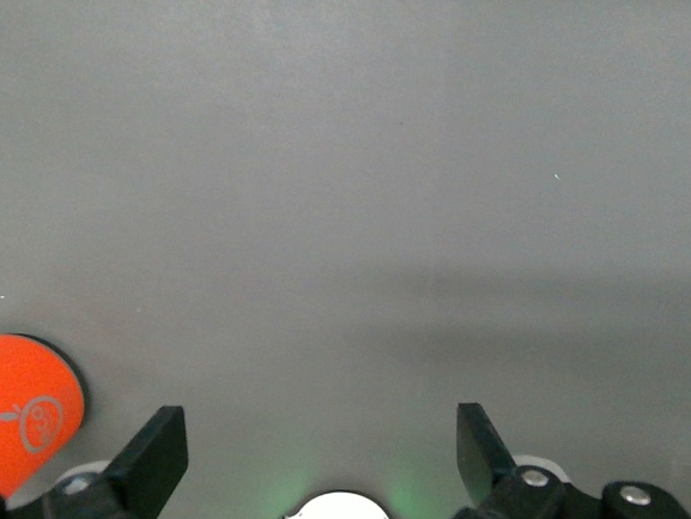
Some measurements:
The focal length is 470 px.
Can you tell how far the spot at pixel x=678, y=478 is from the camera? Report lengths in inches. Approximately 24.6 inches.
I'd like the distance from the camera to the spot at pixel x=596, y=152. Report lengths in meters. I'd estimate 0.528 meters.
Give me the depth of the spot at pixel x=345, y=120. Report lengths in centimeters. 53.8 centimeters, roughly.
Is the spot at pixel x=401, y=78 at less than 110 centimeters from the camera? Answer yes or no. yes
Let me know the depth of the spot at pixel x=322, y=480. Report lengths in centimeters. About 66.8 centimeters.
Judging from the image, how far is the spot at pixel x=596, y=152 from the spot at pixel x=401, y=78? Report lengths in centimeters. I'd say 24.1 centimeters.
